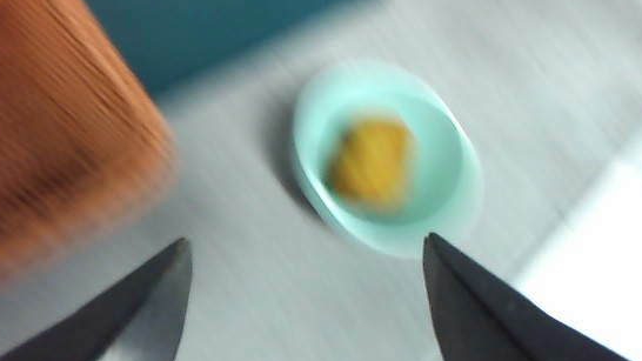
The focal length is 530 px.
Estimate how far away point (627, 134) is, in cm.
49.9
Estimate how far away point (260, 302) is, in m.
0.325
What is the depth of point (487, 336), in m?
0.087
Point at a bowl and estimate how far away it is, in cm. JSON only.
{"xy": [446, 192], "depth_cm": 34.9}
